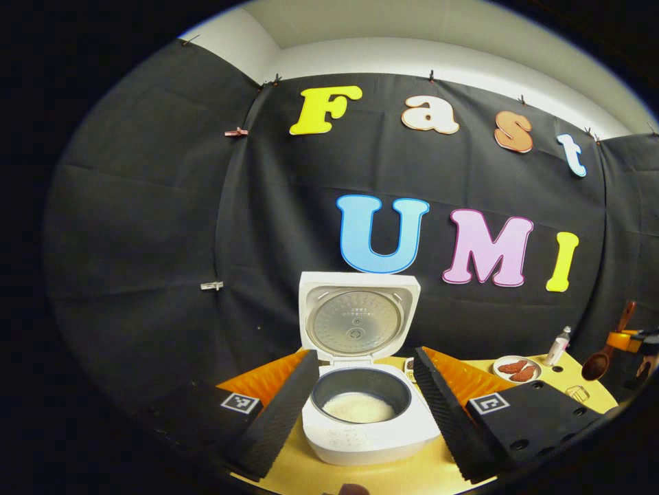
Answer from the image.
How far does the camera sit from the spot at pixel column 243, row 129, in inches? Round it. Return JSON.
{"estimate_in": 33}

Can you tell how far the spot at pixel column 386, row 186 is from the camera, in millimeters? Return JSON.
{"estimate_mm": 744}

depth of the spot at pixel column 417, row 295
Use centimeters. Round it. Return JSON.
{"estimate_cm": 40}

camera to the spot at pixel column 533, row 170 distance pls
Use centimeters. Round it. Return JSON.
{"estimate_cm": 53}

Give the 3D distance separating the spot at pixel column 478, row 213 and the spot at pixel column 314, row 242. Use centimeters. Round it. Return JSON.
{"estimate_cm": 62}

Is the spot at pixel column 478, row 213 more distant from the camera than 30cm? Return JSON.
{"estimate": true}

